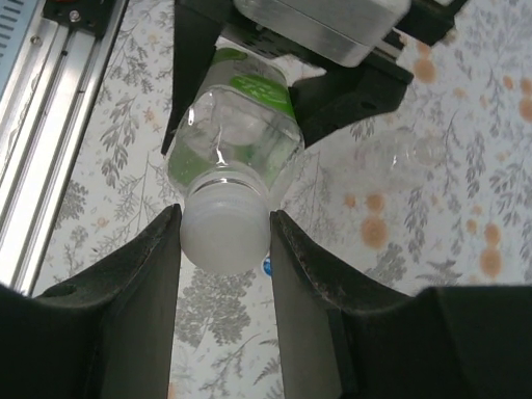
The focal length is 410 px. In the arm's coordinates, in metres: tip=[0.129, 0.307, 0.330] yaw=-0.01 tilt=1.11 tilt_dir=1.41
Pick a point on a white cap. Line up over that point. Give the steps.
White cap: pixel (224, 228)
Spot straight below the gripper: (225, 217)
Error right in the image ≈ -0.003 m
Error up in the image ≈ -0.005 m
Image right, in the arm's axes = (cos(yaw), sin(yaw)) = (cos(-0.01), sin(-0.01)) = (1.000, -0.010)
Image up, in the arm's axes = (-sin(yaw), cos(yaw)) = (0.010, 1.000)
Move = error right · image right + error up · image up = -0.003 · (1.000, -0.010) + (-0.005) · (0.010, 1.000) = (-0.003, -0.005) m
Target = tip + move = (0.129, 0.307) + (-0.003, -0.005) = (0.126, 0.302) m
Length of the move = √((-0.003)² + (-0.005)²) = 0.006 m
Already lined up (within 0.02 m)? 0.006 < 0.02, so yes
